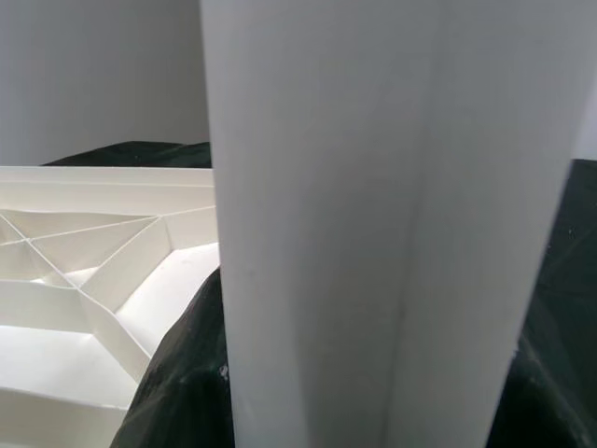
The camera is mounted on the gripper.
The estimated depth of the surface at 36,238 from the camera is 217 mm.
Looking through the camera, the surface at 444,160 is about 45 mm away.
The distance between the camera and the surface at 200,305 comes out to 65 mm.
